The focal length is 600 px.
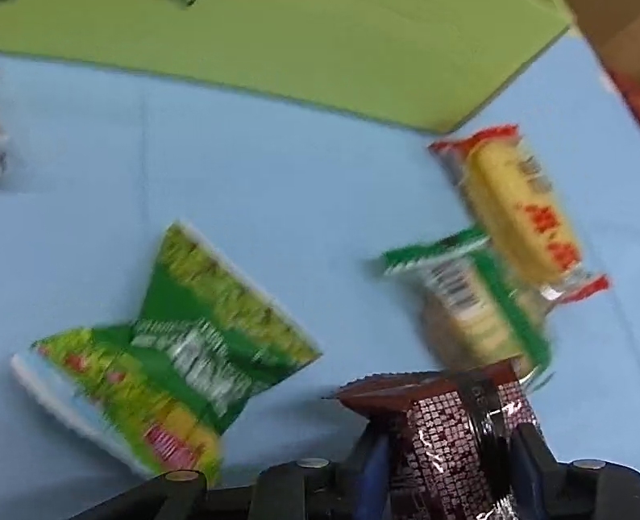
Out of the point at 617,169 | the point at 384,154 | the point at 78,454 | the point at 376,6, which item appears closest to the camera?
the point at 78,454

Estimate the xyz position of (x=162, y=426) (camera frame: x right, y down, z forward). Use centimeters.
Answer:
(-3.7, 3.7, 13.2)

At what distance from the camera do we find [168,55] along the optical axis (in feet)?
0.704

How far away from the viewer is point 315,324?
0.202 meters

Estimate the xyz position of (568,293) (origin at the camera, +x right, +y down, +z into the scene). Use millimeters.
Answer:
(113, 15, 258)

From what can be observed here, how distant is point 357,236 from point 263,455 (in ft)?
0.322

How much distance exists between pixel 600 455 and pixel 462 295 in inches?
4.26

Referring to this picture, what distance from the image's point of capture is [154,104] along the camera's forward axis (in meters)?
0.216

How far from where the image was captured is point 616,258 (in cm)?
34.0

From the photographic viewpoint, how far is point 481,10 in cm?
22.3

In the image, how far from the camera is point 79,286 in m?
0.167

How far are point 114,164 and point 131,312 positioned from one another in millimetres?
53

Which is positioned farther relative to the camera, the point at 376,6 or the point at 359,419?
the point at 376,6

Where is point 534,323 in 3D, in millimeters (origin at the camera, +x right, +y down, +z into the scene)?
(90, 27, 244)

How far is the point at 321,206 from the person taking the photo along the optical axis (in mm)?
232

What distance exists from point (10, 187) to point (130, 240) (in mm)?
44

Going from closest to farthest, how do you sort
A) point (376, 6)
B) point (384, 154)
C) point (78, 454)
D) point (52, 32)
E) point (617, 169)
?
point (78, 454) → point (52, 32) → point (376, 6) → point (384, 154) → point (617, 169)

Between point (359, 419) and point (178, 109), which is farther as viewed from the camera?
point (178, 109)

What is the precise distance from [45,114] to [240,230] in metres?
0.082

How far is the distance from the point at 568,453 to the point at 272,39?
20.7 centimetres

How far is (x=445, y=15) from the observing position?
0.734 feet

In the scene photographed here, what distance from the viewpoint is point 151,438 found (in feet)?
0.426

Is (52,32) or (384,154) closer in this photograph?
(52,32)
